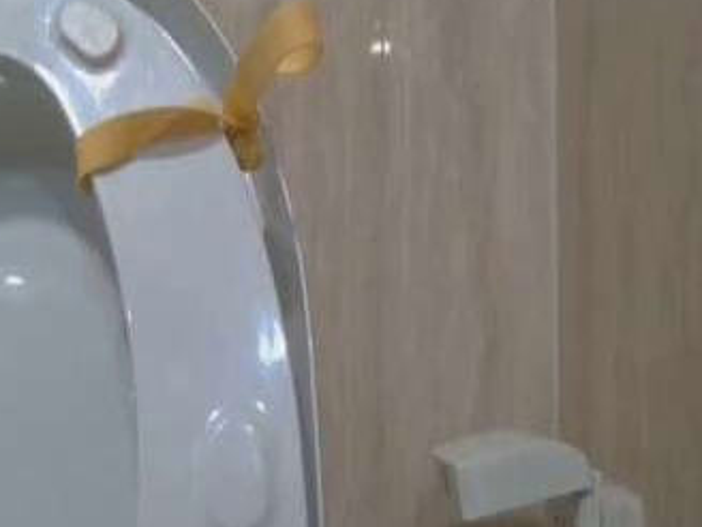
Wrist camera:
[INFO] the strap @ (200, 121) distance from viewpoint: 37.8 centimeters
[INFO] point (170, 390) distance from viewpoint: 33.1 centimeters
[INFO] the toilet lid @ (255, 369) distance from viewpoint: 33.9 centimeters
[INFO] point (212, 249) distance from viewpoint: 35.8 centimeters
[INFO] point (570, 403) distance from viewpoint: 70.9 centimeters
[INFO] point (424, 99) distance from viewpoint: 75.5 centimeters
